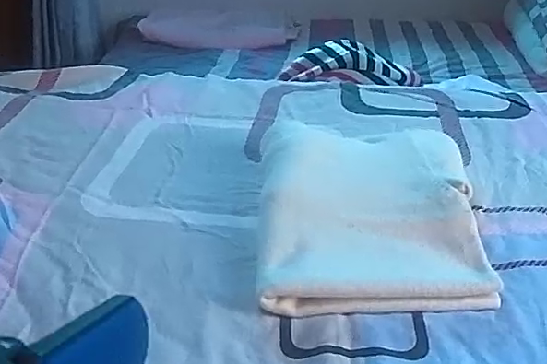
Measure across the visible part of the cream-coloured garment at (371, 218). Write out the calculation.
True span ≈ 17.7 cm
Opposite edges: (259, 218), (476, 218)
Span in the image = 476 - 259 = 217 px
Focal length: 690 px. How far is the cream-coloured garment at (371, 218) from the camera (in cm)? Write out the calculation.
Depth = focal length · true span / span in the image = 690 · 17.7 / 217 = 56.3 cm
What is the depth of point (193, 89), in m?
0.908
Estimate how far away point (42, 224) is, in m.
0.560
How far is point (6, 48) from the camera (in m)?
2.271
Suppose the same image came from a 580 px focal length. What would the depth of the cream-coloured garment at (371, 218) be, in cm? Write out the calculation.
Depth = focal length · true span / span in the image = 580 · 17.7 / 217 = 47.3 cm
